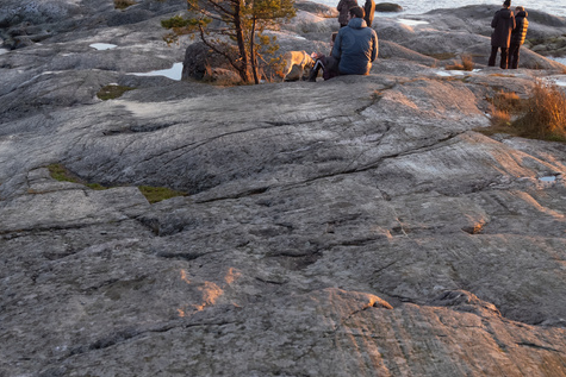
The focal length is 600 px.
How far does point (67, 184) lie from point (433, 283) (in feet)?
21.0

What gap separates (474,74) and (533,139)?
23.2 feet

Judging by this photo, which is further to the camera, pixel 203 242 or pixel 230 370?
pixel 203 242

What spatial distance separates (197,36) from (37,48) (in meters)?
12.8

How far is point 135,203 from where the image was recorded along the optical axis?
9.17m

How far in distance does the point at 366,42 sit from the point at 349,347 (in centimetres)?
1298

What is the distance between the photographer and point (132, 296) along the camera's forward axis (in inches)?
241

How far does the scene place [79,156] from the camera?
38.0 feet

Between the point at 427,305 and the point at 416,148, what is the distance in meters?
5.46

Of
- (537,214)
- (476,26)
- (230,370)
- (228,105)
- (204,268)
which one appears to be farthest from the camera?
(476,26)

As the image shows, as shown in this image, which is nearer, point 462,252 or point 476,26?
point 462,252

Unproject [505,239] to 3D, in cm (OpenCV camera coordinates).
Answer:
(273, 66, 767)

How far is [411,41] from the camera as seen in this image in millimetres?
36397

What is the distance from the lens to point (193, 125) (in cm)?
1260

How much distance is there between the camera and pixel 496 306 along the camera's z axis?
6.32 metres

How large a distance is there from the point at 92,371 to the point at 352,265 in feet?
10.8

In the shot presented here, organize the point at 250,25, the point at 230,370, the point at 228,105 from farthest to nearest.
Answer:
the point at 250,25 → the point at 228,105 → the point at 230,370

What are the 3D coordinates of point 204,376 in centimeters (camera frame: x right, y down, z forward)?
(-65, 154, 473)

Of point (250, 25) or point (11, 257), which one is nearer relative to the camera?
point (11, 257)

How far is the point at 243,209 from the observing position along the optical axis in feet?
28.4

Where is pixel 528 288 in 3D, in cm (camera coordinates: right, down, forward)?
(263, 110, 664)

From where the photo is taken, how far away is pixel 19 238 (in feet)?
25.7

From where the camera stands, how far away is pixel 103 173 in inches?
430
